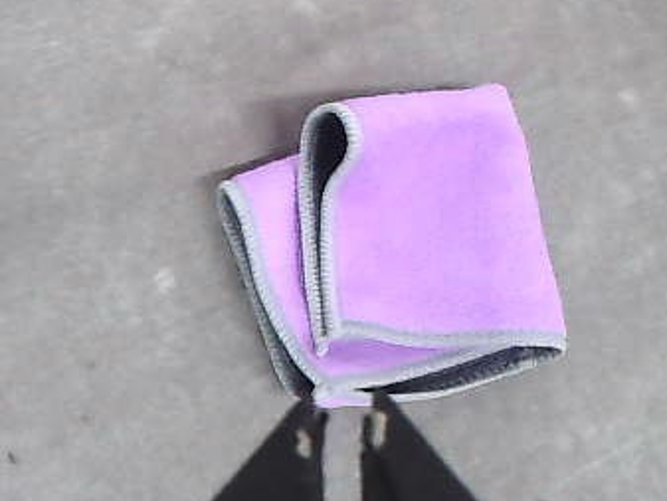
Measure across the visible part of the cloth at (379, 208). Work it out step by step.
True size ≈ 12.6 cm
Edge pixels: (356, 99), (420, 397)
Size in pixels = √((420 − 356)² + (397 − 99)²) = 305 px
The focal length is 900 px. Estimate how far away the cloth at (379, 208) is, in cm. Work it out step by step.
Depth = focal length × true size / size in pixels = 900 × 12.6 / 305 = 37.2 cm
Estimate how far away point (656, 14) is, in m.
0.483
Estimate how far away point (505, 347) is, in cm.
39.7
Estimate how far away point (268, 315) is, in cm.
37.2
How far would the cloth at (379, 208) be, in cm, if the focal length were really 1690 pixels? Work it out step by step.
Depth = focal length × true size / size in pixels = 1690 × 12.6 / 305 = 69.8 cm
